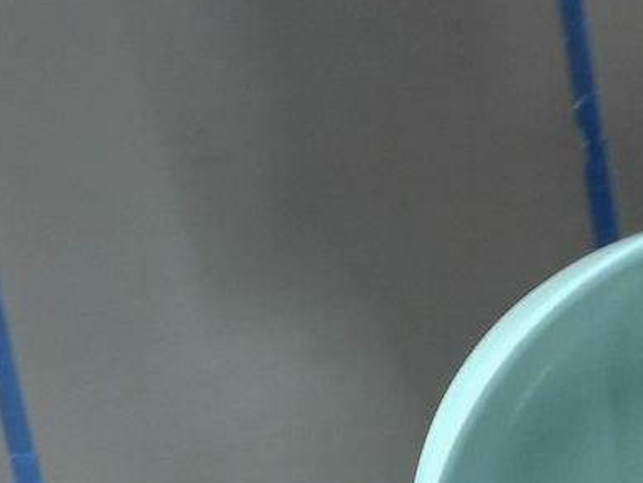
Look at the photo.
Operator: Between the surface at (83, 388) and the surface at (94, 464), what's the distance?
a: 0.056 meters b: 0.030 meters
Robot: b: 0.030 meters
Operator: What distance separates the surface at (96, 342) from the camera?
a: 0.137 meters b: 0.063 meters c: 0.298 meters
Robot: c: 0.298 meters
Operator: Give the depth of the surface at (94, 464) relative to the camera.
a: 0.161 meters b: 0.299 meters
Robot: b: 0.299 meters
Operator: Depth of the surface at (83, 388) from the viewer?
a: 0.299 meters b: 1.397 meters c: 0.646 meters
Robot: a: 0.299 meters
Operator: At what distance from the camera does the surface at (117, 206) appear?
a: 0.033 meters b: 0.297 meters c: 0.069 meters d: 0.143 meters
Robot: b: 0.297 meters
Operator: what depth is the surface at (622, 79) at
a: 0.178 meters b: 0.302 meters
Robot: b: 0.302 meters
